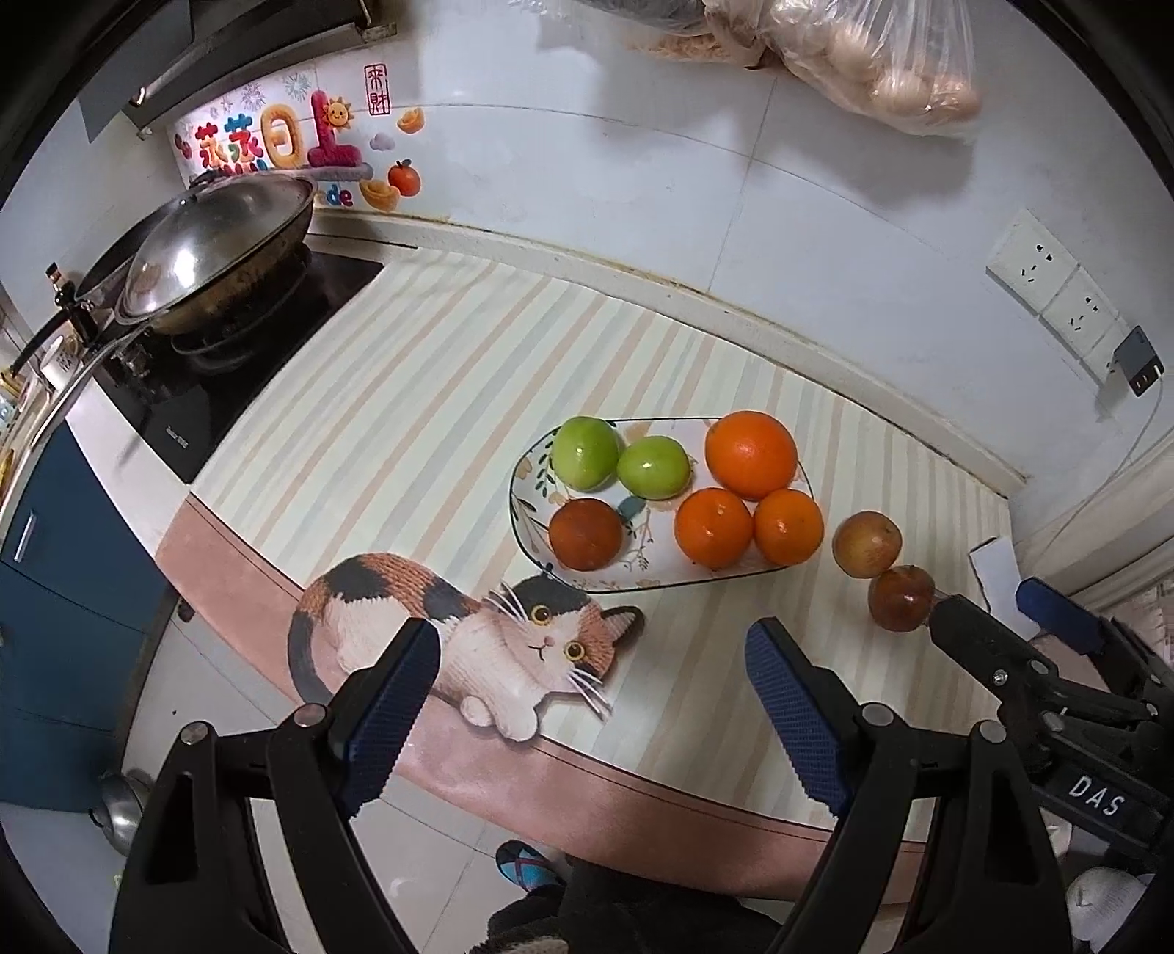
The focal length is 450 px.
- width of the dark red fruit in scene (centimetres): 6
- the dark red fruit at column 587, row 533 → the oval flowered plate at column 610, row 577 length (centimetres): 5
